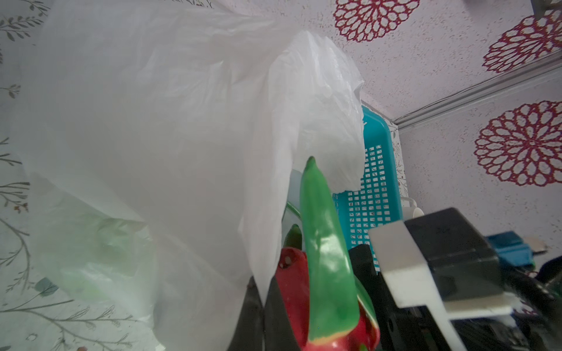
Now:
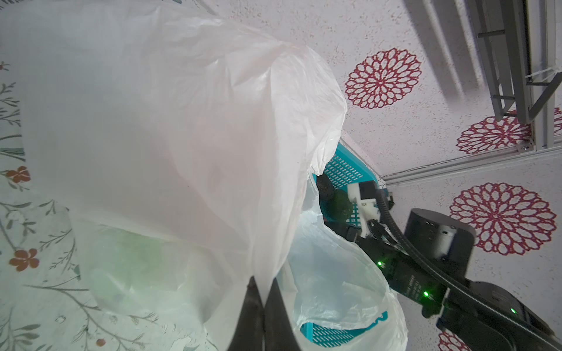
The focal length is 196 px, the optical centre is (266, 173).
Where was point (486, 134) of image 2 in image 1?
[523, 41]
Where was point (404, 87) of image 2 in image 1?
[409, 1]
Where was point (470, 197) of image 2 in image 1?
[501, 126]
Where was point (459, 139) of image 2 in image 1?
[487, 56]
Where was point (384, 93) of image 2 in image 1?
[383, 16]
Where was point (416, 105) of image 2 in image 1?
[427, 23]
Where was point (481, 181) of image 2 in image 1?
[515, 103]
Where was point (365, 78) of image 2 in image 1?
[357, 1]
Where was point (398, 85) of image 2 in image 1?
[400, 1]
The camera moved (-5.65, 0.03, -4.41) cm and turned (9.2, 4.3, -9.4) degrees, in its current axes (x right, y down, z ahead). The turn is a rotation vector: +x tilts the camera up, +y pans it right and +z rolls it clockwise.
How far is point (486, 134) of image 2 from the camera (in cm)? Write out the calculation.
In image 1: (523, 41)
Lens distortion: small, but non-square pixels can throw off triangulation
Depth by eye ≈ 58.1 cm
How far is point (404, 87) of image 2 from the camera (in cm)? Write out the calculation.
In image 1: (409, 1)
Lens distortion: small, but non-square pixels can throw off triangulation
Depth by eye ≈ 51.3 cm
